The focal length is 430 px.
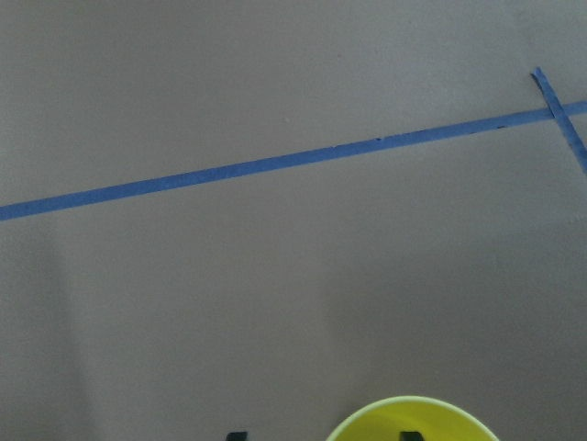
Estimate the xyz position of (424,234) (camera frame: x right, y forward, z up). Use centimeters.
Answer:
(8.2, 26.8, -0.7)

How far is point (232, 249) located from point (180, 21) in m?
0.192

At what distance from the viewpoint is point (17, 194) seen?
271mm

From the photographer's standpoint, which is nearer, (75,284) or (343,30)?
(75,284)

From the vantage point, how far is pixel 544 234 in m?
0.270

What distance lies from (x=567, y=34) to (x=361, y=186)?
22.1 cm

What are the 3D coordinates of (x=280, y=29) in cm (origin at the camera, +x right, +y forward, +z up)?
(-1.1, 33.0, 14.9)

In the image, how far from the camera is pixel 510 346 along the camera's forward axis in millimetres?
243

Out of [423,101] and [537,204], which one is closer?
[537,204]

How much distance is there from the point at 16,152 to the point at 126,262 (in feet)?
0.370

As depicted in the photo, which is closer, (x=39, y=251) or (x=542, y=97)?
(x=39, y=251)

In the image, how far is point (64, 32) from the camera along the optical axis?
1.059ft

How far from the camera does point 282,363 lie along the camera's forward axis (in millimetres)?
236

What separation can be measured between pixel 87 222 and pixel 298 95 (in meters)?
0.165

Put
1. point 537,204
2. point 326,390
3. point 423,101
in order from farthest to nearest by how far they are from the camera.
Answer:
1. point 423,101
2. point 537,204
3. point 326,390

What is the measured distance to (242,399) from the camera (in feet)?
0.750

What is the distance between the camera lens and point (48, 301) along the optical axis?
245 millimetres

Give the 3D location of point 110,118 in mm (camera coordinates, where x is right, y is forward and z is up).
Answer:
(-127, 294, 72)

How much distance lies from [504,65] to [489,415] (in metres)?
0.248

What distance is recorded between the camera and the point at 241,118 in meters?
0.298

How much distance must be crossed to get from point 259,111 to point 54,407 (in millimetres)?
217

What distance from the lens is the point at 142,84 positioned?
0.306 metres

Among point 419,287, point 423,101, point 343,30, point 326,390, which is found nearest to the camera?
point 326,390
